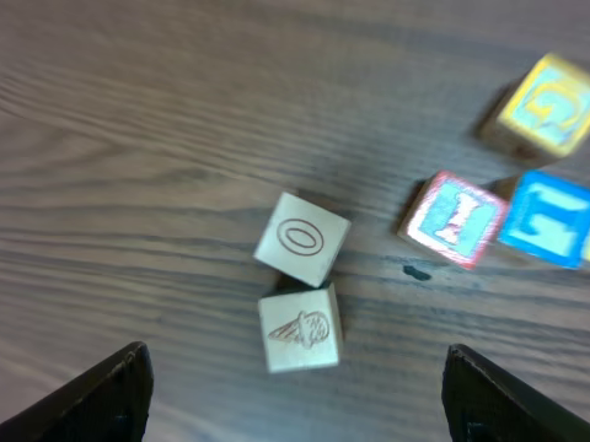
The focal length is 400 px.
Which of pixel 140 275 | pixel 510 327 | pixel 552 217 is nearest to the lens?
pixel 552 217

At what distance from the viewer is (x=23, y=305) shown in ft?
0.705

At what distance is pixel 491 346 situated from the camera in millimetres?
178

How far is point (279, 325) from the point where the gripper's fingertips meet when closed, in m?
0.068

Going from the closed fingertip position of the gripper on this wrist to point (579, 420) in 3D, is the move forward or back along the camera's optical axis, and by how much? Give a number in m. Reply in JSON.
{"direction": "back", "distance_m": 0.035}

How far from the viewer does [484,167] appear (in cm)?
18.1

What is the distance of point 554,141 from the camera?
5.81 inches

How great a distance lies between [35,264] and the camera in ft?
0.705

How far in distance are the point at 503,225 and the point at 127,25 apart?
20.9 cm

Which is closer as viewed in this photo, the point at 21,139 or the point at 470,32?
the point at 470,32

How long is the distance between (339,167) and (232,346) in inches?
4.02

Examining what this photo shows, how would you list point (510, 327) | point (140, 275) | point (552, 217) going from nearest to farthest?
point (552, 217), point (510, 327), point (140, 275)

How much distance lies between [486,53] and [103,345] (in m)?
0.237

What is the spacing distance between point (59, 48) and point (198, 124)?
9.4 centimetres

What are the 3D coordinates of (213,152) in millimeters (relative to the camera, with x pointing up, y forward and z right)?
(35, 202, -41)

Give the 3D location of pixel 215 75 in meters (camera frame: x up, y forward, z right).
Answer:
(0.074, 0.203, -0.040)

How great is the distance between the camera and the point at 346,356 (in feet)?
0.616

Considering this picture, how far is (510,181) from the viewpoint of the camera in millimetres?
165

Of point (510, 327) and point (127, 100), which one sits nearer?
point (510, 327)

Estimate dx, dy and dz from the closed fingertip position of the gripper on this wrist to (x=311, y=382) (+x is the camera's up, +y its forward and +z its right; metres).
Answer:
(-0.043, 0.095, 0.008)

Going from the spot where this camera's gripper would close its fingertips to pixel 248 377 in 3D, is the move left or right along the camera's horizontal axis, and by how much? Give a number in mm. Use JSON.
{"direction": "left", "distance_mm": 22}

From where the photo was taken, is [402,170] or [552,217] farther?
[402,170]

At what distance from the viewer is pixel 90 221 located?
8.30 inches

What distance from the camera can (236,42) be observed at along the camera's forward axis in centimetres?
20.2

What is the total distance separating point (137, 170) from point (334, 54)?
0.117 meters

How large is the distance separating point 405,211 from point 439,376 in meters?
0.077

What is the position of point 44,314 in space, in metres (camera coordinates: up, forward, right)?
(-0.051, 0.213, -0.134)
